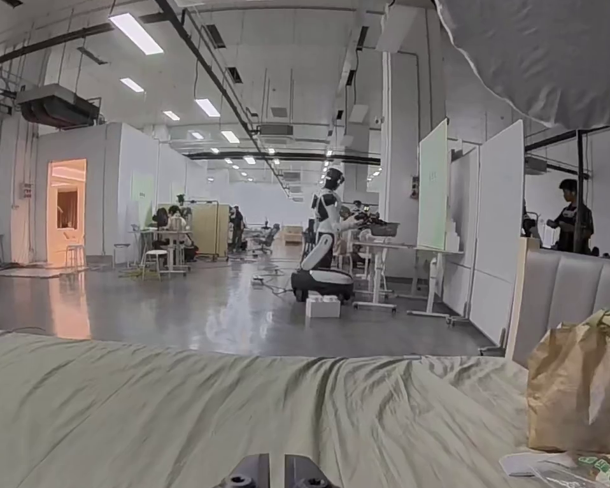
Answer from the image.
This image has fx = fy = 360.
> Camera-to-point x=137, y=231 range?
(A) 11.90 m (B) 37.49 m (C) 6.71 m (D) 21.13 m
(C)
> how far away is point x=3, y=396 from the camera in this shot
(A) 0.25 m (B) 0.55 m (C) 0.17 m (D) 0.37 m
(B)
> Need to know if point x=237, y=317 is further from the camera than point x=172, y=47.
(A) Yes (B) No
(B)
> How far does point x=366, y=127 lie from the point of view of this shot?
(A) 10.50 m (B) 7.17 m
(B)
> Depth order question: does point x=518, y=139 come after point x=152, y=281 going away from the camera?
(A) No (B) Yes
(A)
